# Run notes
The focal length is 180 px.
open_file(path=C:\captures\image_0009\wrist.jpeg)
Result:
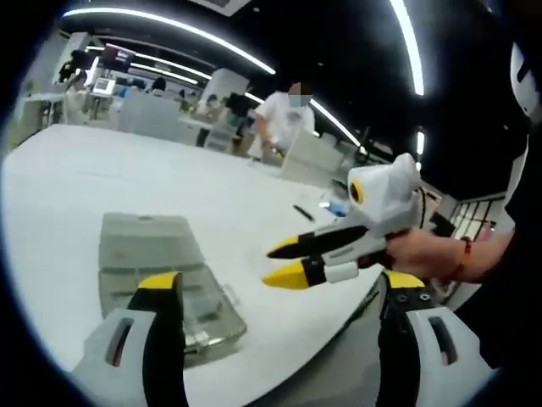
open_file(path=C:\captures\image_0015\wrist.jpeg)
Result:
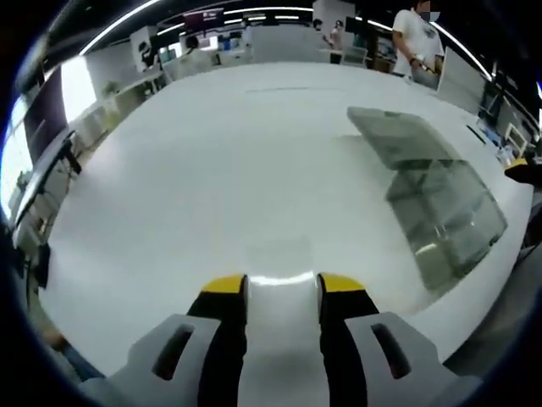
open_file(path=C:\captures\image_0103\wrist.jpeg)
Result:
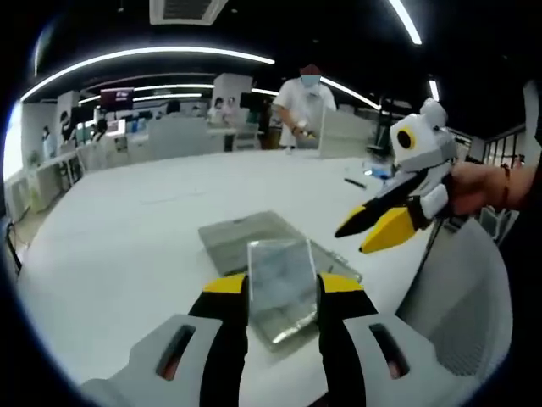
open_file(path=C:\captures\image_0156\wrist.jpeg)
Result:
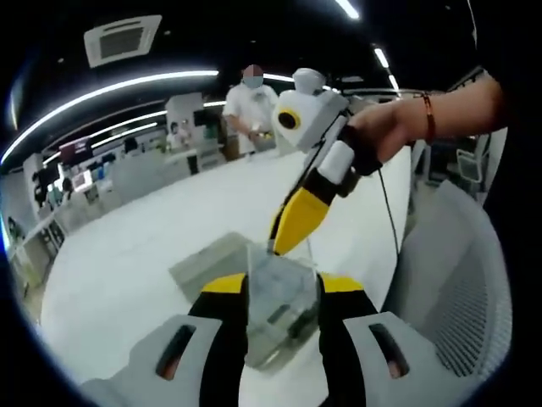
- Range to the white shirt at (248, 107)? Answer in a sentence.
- The white shirt at (248, 107) sits about 140.7cm away.
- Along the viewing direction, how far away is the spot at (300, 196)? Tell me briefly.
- 13.4cm or so.
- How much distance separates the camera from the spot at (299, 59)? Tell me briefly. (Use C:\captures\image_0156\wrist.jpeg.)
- 352.5cm from the camera.
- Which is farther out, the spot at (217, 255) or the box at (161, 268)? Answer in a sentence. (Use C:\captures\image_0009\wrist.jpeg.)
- My answer is the spot at (217, 255).
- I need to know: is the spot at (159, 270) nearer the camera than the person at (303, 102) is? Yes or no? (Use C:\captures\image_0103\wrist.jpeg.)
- Yes
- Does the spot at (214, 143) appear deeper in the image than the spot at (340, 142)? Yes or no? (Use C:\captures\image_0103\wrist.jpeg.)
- Yes
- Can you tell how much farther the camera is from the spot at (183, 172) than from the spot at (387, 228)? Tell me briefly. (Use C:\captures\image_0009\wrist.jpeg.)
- Close to 45.4cm.
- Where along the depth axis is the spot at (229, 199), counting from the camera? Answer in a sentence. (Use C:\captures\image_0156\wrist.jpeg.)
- I'd say 65.9cm.
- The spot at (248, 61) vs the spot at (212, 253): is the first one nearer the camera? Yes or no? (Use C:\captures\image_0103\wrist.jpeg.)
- No
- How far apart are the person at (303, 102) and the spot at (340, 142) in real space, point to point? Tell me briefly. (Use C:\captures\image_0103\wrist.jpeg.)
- Straight line: 50.0cm.
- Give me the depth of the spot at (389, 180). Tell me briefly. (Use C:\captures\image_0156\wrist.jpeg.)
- Roughly 64.0cm.
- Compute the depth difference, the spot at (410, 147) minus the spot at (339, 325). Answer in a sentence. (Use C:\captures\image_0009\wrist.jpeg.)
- That's about 340.0cm.
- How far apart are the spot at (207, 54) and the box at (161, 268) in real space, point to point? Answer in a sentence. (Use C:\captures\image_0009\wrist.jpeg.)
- It comes to 563.3cm.
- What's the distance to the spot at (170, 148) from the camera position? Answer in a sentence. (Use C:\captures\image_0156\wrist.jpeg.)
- I'd say 318.9cm.
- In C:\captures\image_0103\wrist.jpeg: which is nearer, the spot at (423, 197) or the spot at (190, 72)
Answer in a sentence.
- The spot at (423, 197) is nearer the lens.
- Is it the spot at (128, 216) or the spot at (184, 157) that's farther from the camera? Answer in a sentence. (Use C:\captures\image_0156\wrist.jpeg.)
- My answer is the spot at (184, 157).
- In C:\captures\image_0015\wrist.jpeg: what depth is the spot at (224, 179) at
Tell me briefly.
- Approximately 19.4cm.
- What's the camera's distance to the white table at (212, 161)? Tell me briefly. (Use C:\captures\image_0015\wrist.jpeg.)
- Roughly 21.6cm.
